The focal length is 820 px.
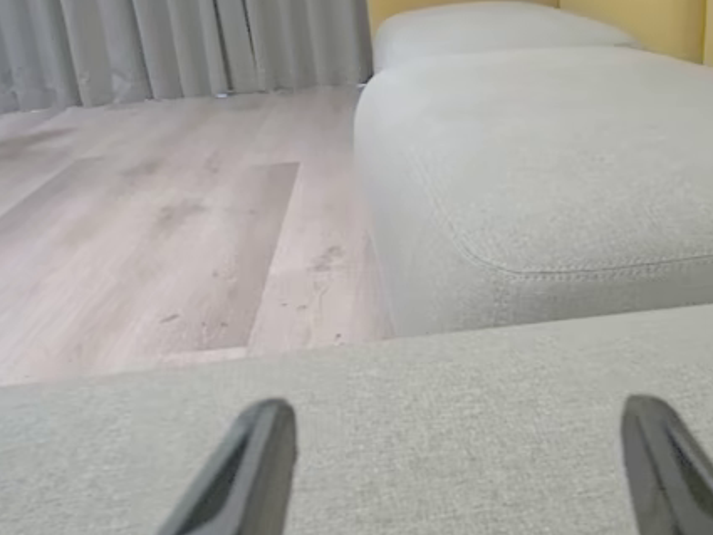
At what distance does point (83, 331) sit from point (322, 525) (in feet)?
4.09

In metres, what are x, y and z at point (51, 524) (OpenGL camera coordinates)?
(-0.105, -0.089, -0.287)

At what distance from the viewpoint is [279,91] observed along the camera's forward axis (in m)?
3.65

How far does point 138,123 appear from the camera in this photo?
3.20 m

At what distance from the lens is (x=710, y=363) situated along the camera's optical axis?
33.5cm

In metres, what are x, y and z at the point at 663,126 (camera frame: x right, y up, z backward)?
(0.309, 0.143, -0.814)

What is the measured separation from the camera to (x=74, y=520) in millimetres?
287

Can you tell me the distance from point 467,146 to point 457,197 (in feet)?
0.45

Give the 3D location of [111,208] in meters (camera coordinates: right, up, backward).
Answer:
(-0.592, 0.138, -2.116)

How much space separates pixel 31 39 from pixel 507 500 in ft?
12.37

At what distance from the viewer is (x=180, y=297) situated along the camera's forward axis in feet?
5.01

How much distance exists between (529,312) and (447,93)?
0.64 metres

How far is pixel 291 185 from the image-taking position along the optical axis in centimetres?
218.1

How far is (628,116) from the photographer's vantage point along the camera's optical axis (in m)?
0.87

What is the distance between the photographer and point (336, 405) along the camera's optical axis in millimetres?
345

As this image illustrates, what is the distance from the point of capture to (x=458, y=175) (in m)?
0.80

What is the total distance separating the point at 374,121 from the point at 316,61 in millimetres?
2475

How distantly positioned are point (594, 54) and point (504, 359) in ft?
3.70
